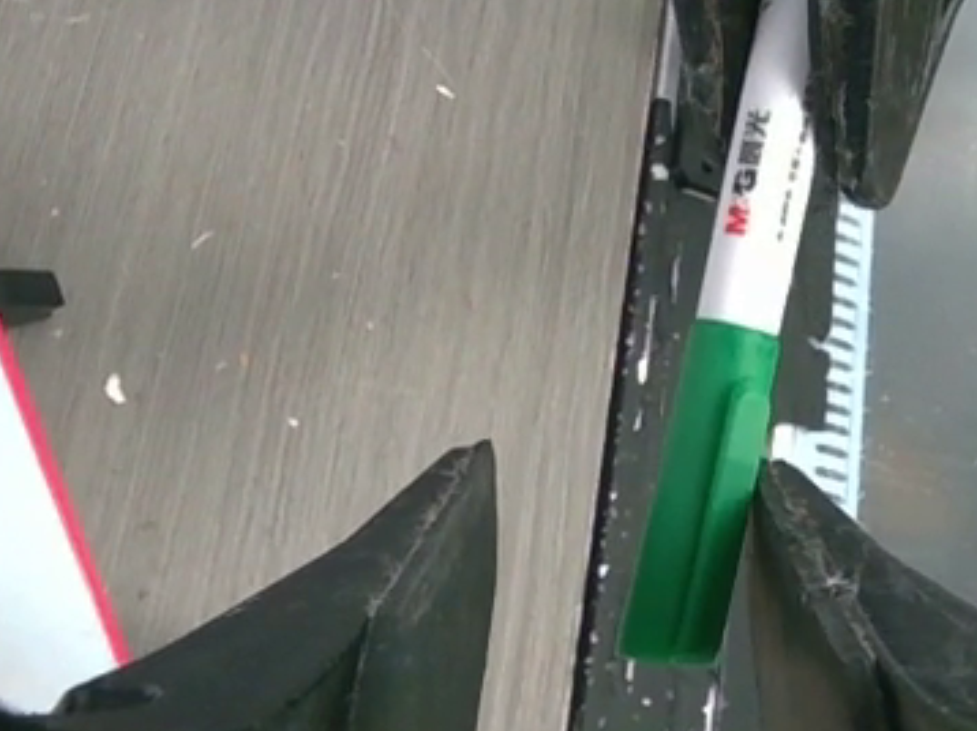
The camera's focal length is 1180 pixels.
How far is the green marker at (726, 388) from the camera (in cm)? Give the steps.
Actual size ≈ 7.5 cm
Opposite edges: (667, 660), (807, 26)
Size in pixels = √((807 - 667)² + (660 - 26)²) = 649 px
Distance = focal length × actual size / size in pixels = 1180 × 7.5 / 649 = 13.6 cm
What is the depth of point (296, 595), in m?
0.095
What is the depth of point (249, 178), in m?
0.457
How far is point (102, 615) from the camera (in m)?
0.372
